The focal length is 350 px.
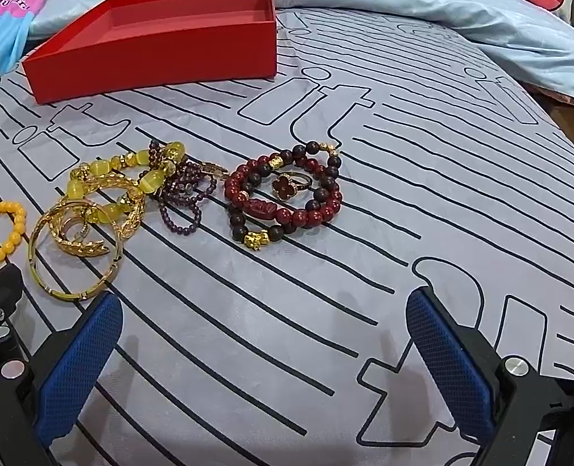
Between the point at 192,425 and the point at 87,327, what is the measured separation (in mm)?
57

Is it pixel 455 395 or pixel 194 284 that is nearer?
pixel 455 395

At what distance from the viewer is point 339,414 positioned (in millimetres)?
118

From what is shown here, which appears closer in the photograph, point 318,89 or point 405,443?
point 405,443

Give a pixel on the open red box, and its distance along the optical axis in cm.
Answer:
[161, 36], 23.6 cm

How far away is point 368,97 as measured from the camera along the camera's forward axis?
0.263m

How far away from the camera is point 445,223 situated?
18.0 cm

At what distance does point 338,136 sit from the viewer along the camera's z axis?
227 millimetres

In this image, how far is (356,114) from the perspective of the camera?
24.6 cm

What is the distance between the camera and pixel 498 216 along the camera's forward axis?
183 mm

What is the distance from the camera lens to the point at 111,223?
0.579 ft

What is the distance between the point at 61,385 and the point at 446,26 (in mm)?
601

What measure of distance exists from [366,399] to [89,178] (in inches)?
7.69

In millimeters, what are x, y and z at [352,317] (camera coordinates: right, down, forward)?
(28, 37, 147)

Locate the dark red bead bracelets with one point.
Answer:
[285,194]

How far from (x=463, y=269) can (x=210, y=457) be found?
0.141 meters

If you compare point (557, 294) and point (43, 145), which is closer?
point (557, 294)

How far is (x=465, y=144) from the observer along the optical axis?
0.739 feet

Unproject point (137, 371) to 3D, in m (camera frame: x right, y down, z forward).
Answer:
(-0.059, 0.058, 0.127)
